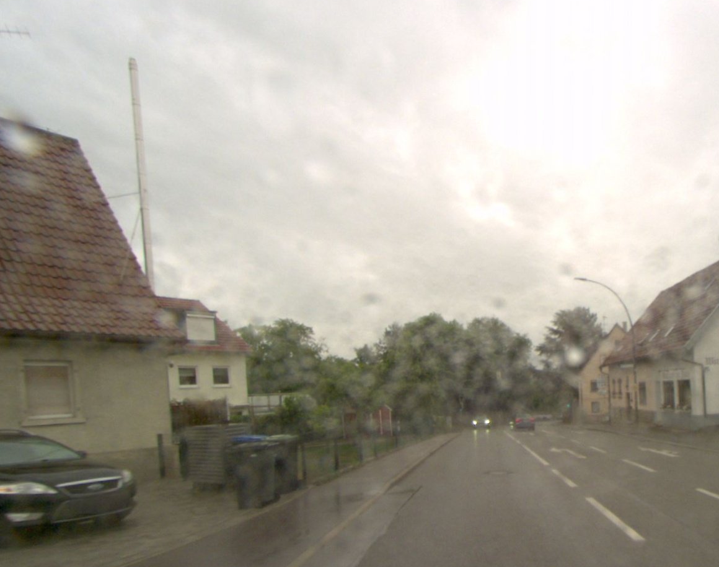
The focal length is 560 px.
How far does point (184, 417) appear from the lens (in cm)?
1720

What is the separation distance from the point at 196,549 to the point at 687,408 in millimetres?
27325

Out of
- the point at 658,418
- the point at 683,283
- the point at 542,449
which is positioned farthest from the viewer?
the point at 683,283

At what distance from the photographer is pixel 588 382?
5911 centimetres

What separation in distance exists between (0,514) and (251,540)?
2797mm

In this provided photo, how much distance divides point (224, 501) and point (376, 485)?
295 centimetres

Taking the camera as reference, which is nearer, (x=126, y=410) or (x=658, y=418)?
(x=126, y=410)

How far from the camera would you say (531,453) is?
18.2 meters

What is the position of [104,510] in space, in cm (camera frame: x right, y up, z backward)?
(-325, -302, -786)

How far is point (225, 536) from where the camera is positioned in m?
7.77

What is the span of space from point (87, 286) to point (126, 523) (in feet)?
26.9

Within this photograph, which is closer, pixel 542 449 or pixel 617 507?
pixel 617 507

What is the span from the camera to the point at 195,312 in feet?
117

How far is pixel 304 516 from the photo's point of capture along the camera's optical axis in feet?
29.0

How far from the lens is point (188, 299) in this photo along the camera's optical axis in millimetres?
40741

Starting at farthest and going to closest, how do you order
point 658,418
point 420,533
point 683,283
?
point 683,283, point 658,418, point 420,533

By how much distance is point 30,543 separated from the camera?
7.36m

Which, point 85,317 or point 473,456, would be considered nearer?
point 85,317

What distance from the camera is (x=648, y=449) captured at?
18281 millimetres

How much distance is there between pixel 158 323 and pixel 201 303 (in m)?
25.9

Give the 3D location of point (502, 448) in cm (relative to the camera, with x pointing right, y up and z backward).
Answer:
(566, -641, -2102)

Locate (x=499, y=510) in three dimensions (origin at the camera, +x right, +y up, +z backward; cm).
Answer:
(222, -358, -828)

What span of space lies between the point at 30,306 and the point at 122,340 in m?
1.79
